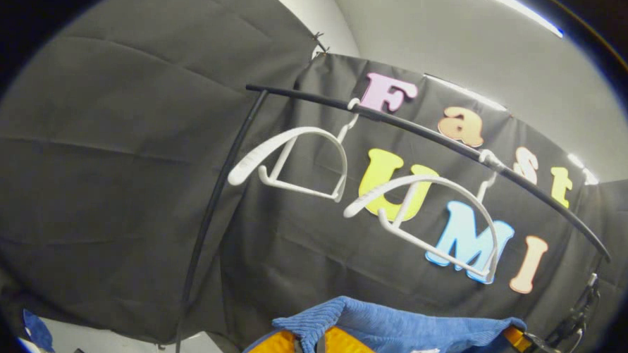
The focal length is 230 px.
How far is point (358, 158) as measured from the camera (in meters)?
1.04

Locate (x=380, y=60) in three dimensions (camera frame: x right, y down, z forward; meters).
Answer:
(1.197, -2.447, 3.455)

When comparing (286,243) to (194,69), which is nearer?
(194,69)

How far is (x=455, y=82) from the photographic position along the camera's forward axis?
2.70 metres

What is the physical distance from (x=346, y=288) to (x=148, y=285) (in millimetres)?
872

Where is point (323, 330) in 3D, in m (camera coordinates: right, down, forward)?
(0.006, 0.098, 0.099)

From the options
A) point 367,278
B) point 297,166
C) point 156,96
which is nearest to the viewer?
point 156,96

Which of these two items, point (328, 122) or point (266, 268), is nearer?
point (266, 268)

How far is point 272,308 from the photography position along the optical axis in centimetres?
84.9

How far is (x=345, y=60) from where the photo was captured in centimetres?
118.6

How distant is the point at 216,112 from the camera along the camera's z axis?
2.726ft

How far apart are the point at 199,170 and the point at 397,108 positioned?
976mm

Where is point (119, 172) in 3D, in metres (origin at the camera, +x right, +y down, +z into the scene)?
(-0.636, -0.050, 0.536)

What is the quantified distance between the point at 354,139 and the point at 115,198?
104.4 cm

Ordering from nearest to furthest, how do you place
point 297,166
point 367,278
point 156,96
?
point 156,96 < point 367,278 < point 297,166

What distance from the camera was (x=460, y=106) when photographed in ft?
3.05

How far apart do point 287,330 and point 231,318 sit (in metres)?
1.19

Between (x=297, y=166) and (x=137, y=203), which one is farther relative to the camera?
(x=297, y=166)

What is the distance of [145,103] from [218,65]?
1.180 ft

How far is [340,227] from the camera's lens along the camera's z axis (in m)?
0.85

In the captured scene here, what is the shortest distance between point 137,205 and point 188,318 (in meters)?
0.78

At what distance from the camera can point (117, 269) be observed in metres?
0.55

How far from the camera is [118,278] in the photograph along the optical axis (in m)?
0.55
